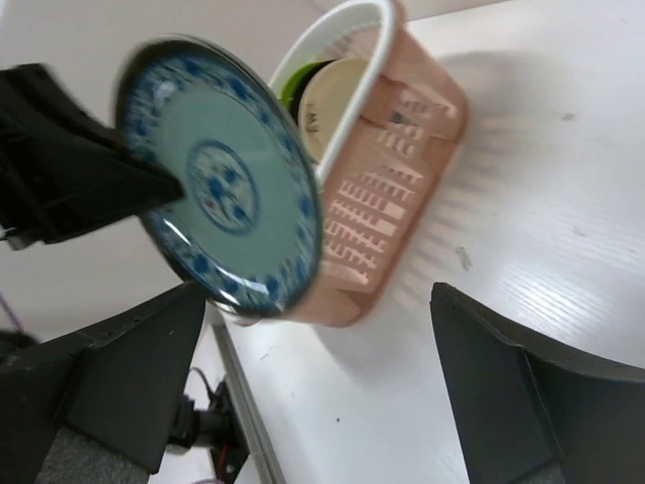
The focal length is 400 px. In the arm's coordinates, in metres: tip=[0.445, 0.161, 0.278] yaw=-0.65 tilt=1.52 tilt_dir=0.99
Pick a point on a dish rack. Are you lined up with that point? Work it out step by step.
Dish rack: pixel (390, 148)
Going straight down, the gripper lands at: (603, 396)
Offset right in the image ≈ -0.077 m
Offset up in the image ≈ 0.249 m
Image right, in the arm's axes = (cos(yaw), sin(yaw)) = (cos(-0.65), sin(-0.65)) = (0.796, -0.605)
Image up, in the arm's axes = (-sin(yaw), cos(yaw)) = (0.605, 0.796)
Move = offset right * image right + offset up * image up = -0.077 * (0.796, -0.605) + 0.249 * (0.605, 0.796) = (0.089, 0.245) m
Goal = tip + move = (0.445, 0.161) + (0.089, 0.245) = (0.534, 0.406) m
Length of the move = sqrt(0.089^2 + 0.245^2) = 0.261 m
Lined up (within 0.02 m)? 0.261 >= 0.02, so no
